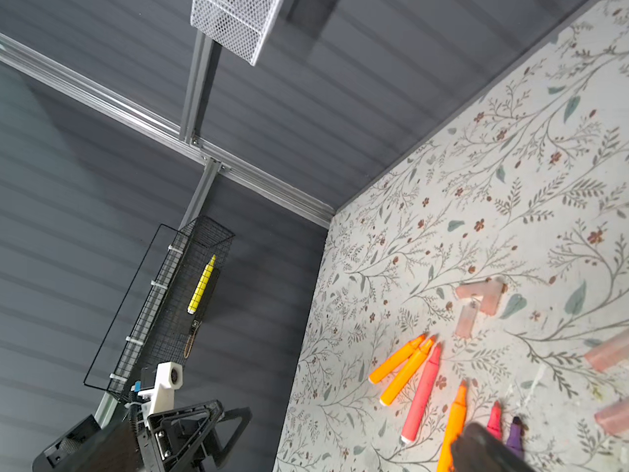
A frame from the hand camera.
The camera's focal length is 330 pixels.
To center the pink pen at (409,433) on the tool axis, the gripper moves 14.5 cm to the right and 28.5 cm down.
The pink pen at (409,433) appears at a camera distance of 41.0 cm.
